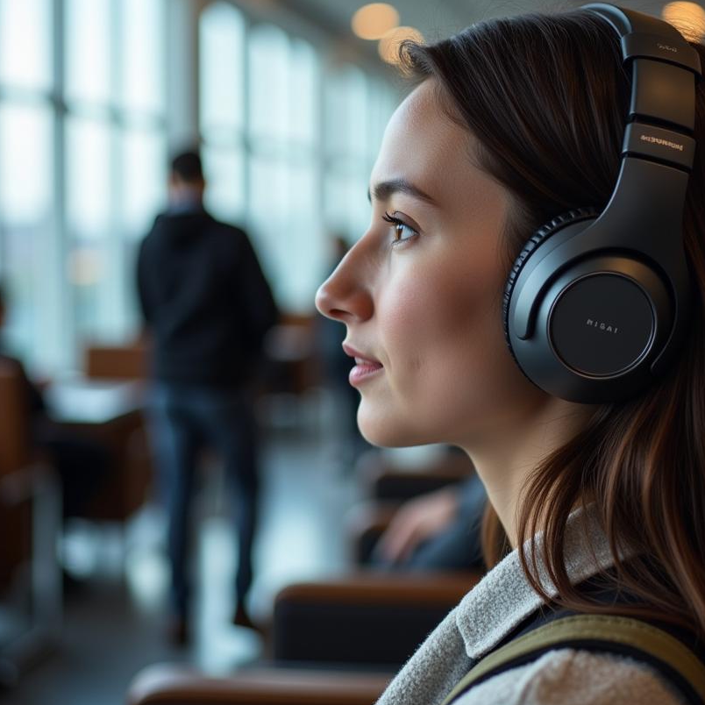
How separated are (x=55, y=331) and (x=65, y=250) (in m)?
0.47

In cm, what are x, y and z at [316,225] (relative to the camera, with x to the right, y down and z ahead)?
(-37, -130, 1029)

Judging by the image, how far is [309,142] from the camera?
10105 mm

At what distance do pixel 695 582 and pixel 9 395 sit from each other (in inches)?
121

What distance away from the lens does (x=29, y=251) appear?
5505 mm

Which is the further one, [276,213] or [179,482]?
[276,213]

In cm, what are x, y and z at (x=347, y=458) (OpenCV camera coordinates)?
(-3, 63, 600)

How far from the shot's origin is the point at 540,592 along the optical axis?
624mm

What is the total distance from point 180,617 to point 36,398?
0.89m

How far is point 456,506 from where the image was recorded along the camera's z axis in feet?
7.42

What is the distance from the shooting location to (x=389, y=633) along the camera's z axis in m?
1.83

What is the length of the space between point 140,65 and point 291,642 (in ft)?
18.0

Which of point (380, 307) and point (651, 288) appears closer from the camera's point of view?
point (651, 288)

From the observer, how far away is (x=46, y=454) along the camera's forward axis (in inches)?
146

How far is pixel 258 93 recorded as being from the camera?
28.9ft

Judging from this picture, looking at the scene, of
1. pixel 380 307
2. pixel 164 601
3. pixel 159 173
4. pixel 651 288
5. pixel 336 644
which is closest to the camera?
pixel 651 288

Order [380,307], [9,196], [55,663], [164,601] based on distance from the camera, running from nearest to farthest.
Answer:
[380,307] < [55,663] < [164,601] < [9,196]

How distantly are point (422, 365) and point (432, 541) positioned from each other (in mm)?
1452

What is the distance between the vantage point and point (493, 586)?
674 mm

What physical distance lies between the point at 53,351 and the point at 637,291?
18.0ft

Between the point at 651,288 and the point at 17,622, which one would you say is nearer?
the point at 651,288

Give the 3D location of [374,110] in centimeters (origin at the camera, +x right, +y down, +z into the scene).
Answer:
(28, -301, 1245)

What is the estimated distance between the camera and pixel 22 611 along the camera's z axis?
3.63 metres
